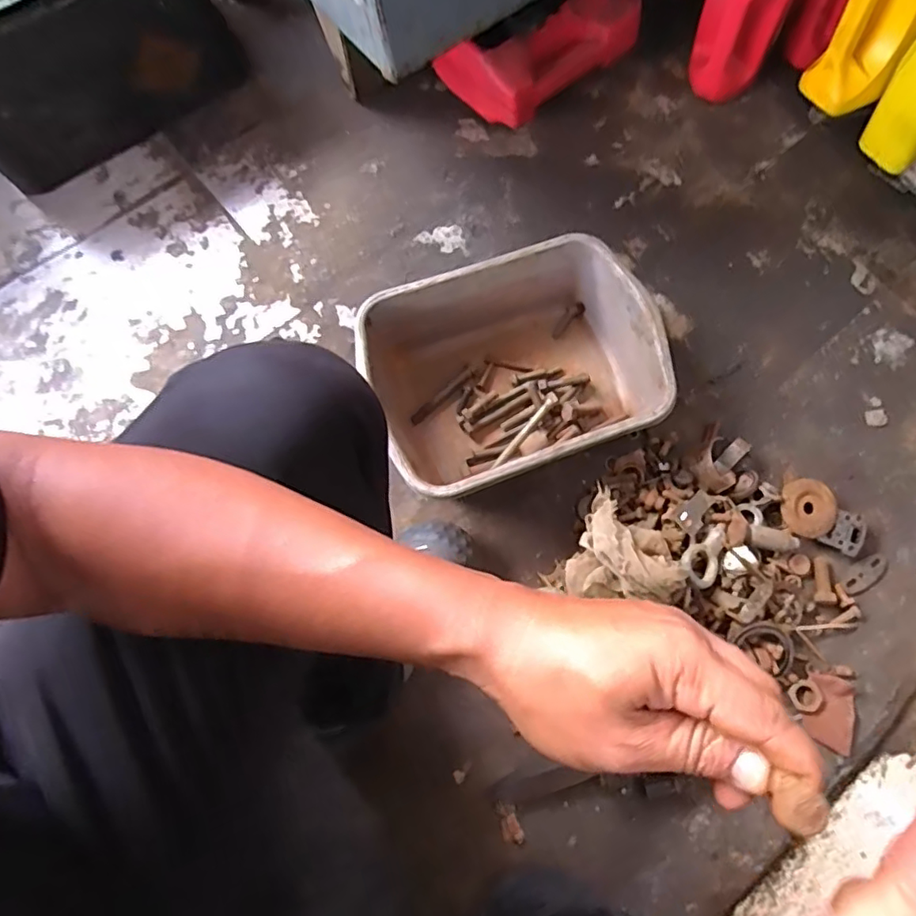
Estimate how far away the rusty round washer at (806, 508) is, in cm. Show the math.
Endpoints: (809, 478), (809, 539)
Physical size ≈ 7.6 cm
Apparent size = 539 - 478 = 61 px
Focal length ≈ 580 px
Distance from the camera = focal length * physical size / apparent size = 580 * 7.6 / 61 = 72.3 cm
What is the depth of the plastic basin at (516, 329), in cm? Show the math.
Endpoints: (382, 408), (657, 305)
Physical size ≈ 37.1 cm
Apparent size = sqrt((657 - 382)^2 + (408 - 305)^2) = 294 px
Distance from the camera = focal length * physical size / apparent size = 580 * 37.1 / 294 = 73.2 cm
